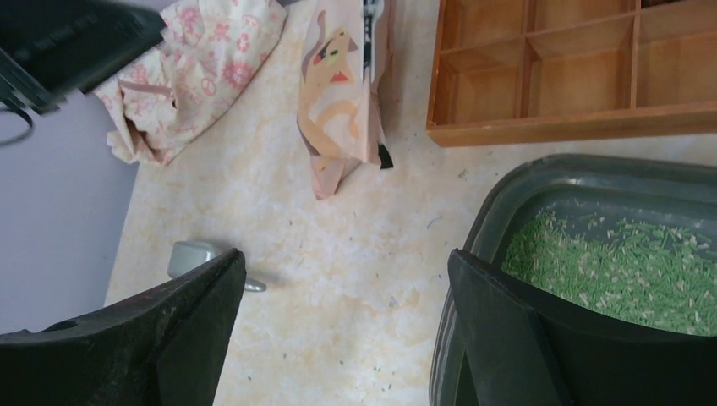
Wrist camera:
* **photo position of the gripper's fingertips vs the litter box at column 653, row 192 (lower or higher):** lower
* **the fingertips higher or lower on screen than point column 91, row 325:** higher
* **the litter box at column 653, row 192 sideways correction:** 17.9 cm to the right
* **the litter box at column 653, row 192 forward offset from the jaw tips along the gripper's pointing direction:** 6.3 cm
